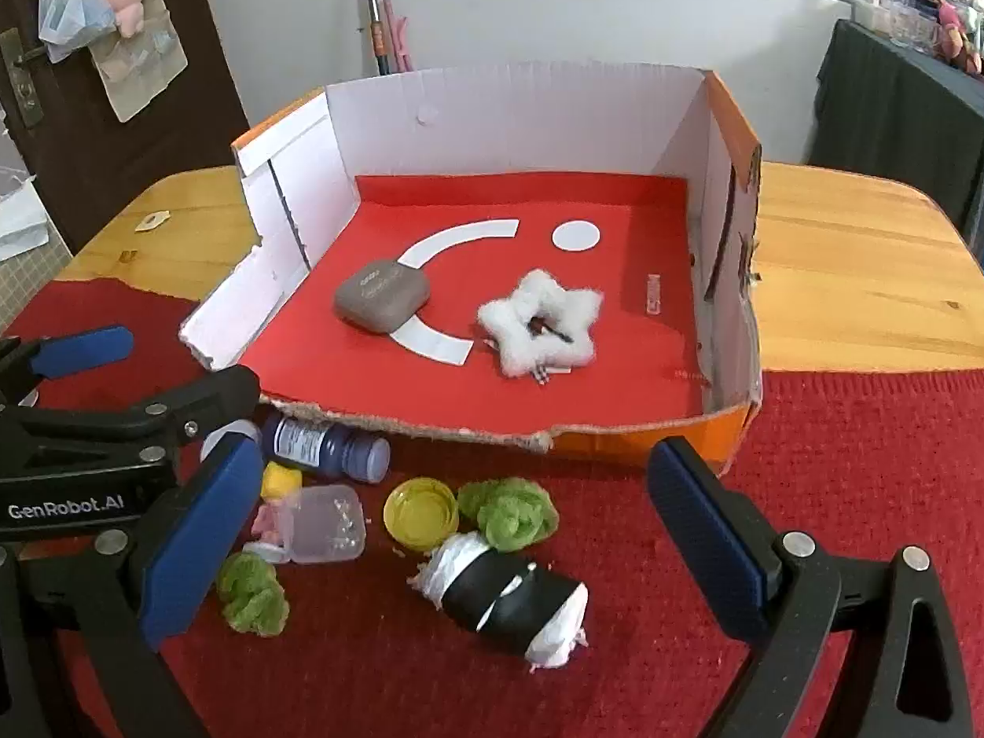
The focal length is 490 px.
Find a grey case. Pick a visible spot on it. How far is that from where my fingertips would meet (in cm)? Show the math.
Where the fingertips would meet: at (454, 436), depth ≈ 12.9 cm
Grey case: at (380, 291), depth ≈ 27.8 cm
Ahead = object depth - fingertip depth = 27.8 - 12.9 = 14.9 cm
Right of the fingertips ≈ -4.1 cm
Down from the fingertips ≈ -4.3 cm
Total distance = sqrt(ahead^2 + right^2 + down^2) = sqrt(14.9^2 + (-4.1)^2 + (-4.3)^2) = 16.0 cm
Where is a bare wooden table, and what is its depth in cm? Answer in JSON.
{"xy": [863, 272], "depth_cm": 24.7}
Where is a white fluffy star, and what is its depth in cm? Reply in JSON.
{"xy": [541, 323], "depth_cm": 25.4}
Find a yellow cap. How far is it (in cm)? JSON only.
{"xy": [420, 512], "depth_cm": 19.0}
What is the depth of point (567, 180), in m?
0.328
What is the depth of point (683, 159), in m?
0.285
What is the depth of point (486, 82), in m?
0.306
